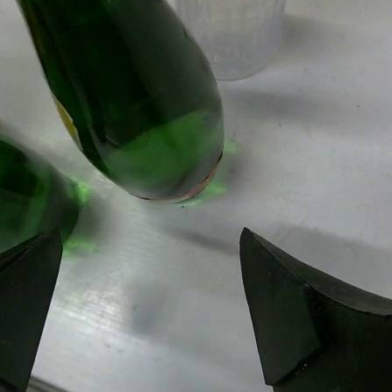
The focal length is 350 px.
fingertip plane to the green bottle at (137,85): 8 millimeters
